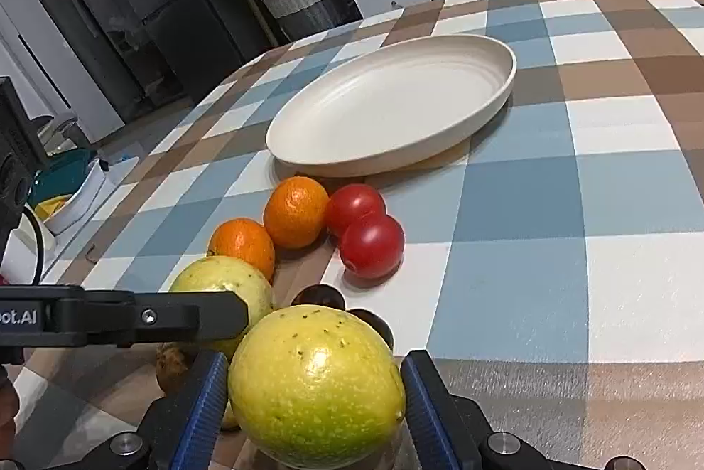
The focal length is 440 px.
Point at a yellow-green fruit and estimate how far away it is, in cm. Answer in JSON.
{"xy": [314, 379], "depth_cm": 10.2}
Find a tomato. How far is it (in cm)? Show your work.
Location: (373, 241)
Edge pixels: (339, 246), (403, 246)
Size in pixels = 403 - 339 = 64 px
True size: about 2.9 cm
Depth = focal length * true size / size in pixels = 440 * 2.9 / 64 = 19.9 cm
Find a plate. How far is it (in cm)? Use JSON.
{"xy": [401, 103], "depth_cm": 32.8}
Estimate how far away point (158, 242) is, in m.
0.350
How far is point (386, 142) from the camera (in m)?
0.294
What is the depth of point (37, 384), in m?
0.282
